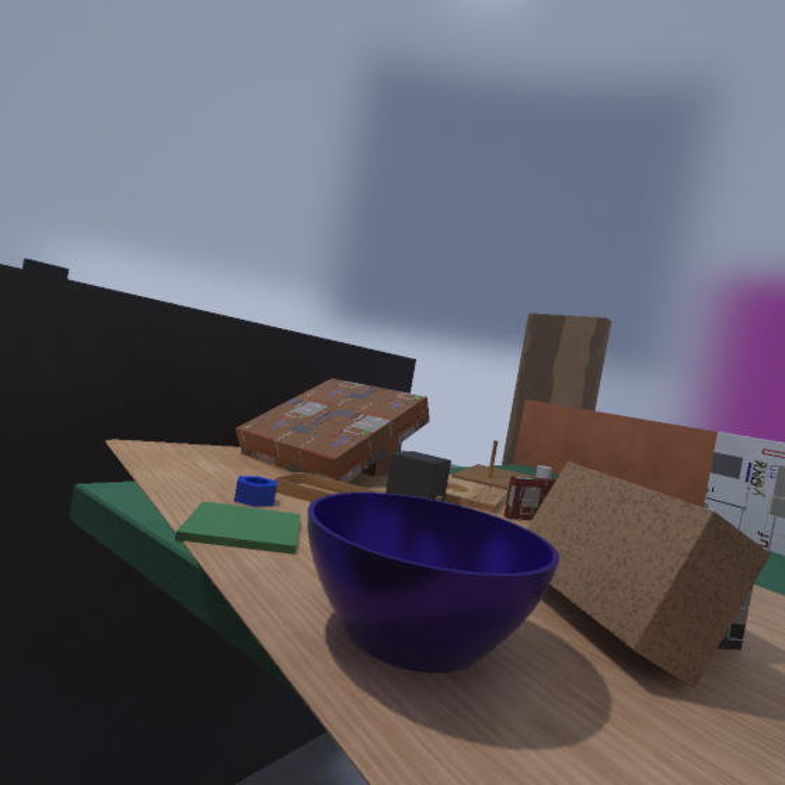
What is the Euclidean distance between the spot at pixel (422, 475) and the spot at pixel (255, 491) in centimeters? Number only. 16.8
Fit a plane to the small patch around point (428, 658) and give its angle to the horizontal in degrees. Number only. 54
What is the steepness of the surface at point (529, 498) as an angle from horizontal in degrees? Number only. 90
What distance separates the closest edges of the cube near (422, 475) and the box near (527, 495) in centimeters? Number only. 6.2
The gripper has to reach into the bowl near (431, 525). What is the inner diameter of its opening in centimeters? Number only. 11.4
